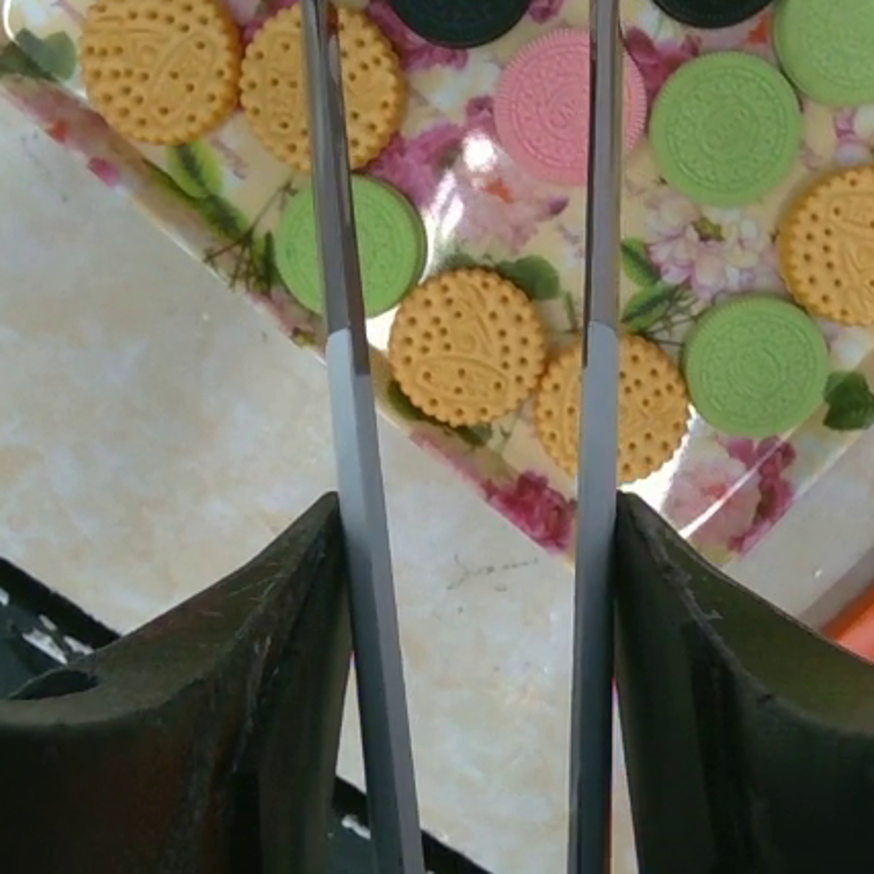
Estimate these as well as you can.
Query: Suppose a sheet of paper hides the photo's left half. Would most of the cookies be hidden?
Result: no
Query: If grasping right here misses the cookies, was the gripper too far to the right or left in the camera view?
Result: left
